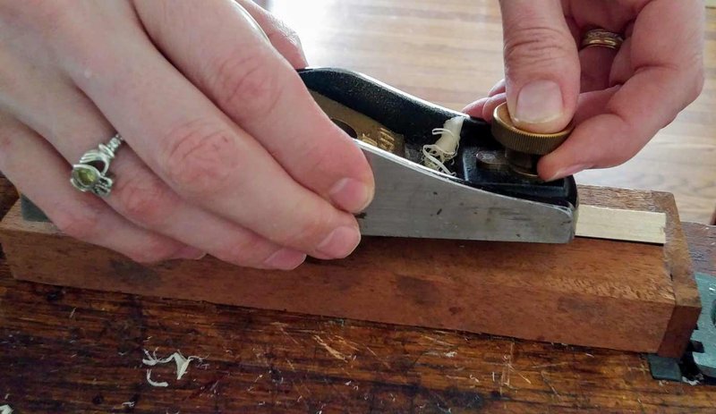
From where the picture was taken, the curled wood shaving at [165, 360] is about 13.0 inches away.
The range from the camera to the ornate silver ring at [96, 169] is 11.5 inches.
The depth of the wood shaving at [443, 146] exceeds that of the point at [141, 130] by 3.0 inches.
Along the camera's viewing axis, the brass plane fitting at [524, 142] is 13.0 inches out.
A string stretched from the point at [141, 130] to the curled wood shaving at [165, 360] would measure 3.5 inches.
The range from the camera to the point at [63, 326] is 13.4 inches.
